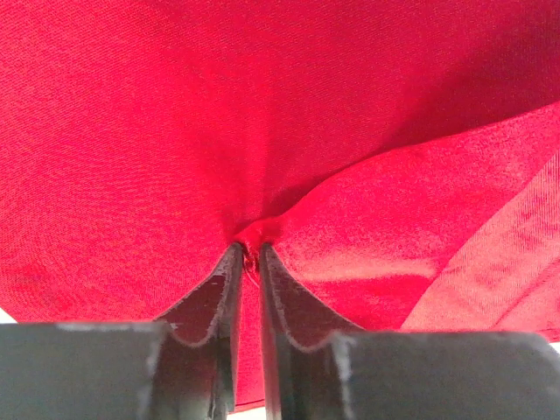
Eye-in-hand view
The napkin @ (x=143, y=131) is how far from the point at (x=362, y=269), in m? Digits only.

0.099

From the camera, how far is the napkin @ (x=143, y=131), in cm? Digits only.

11.8

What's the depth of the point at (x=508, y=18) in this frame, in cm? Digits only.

10.9

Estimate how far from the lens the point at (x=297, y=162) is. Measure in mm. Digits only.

128

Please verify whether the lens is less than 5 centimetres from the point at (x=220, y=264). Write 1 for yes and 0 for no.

0

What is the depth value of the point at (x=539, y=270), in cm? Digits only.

16.3

